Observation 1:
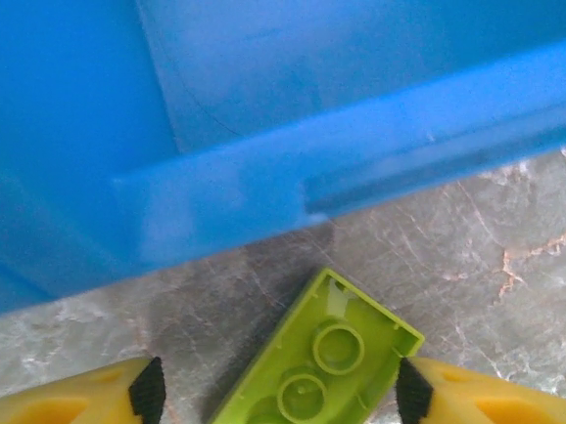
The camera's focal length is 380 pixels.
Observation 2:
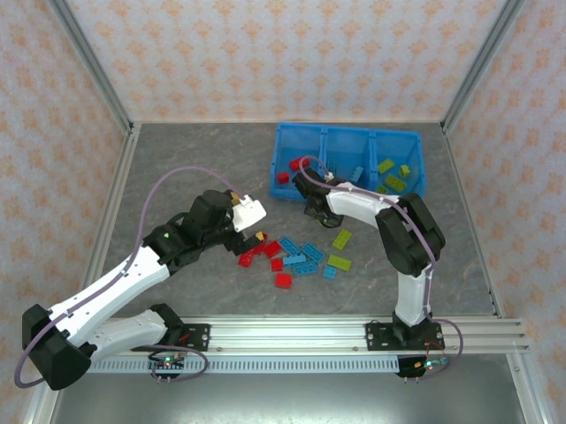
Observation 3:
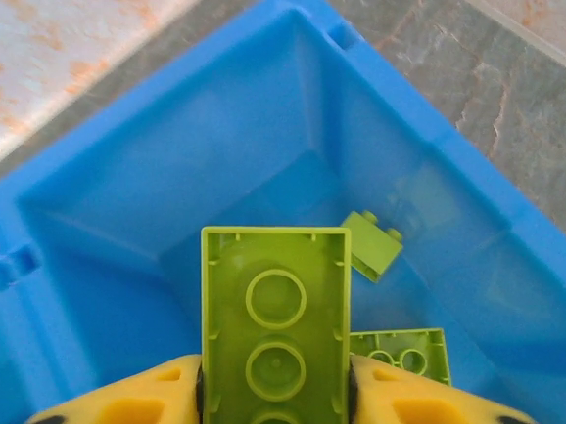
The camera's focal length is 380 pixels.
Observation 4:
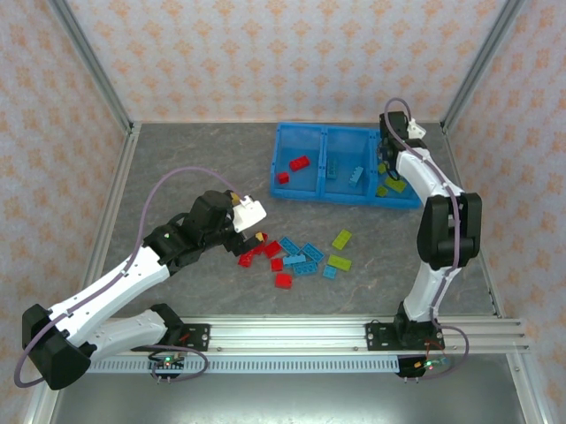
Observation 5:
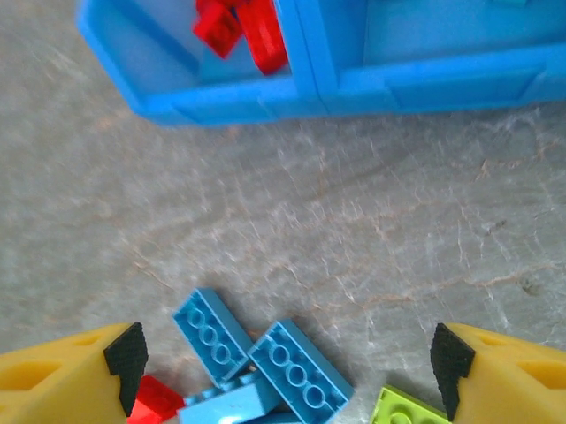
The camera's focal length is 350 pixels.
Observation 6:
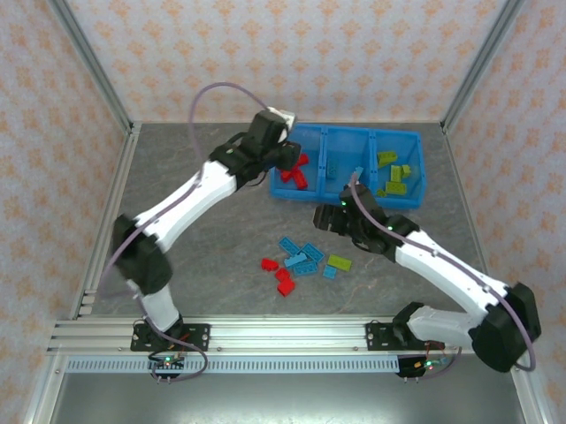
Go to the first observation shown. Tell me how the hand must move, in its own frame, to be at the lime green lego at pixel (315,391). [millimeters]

Right: 9 mm, down: 11 mm, forward: 5 mm.

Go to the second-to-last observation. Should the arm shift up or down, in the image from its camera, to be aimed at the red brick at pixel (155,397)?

Down.

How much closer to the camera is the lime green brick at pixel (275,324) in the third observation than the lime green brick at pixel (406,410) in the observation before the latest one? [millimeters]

118 mm.

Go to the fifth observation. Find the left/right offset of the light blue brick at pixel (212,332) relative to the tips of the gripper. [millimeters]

Left: 55 mm.

